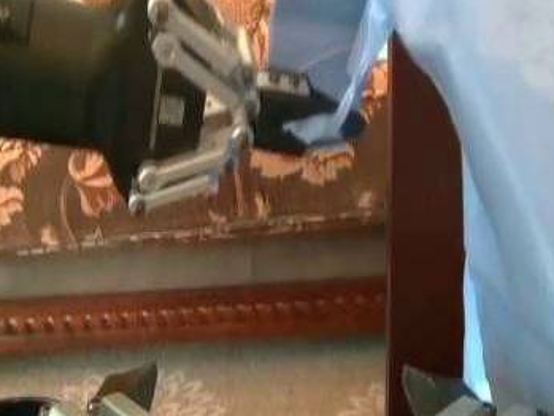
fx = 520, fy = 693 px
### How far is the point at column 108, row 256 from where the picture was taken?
100.7 centimetres.

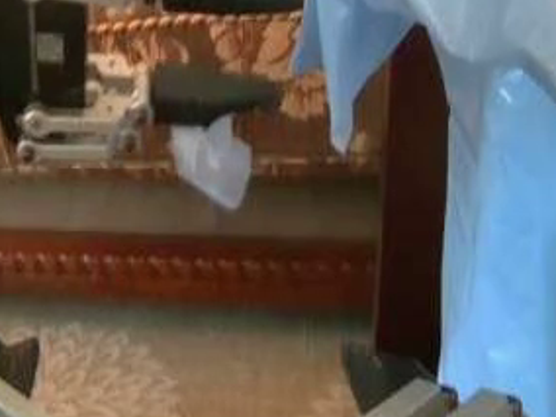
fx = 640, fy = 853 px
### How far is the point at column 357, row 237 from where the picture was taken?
109.5 centimetres.

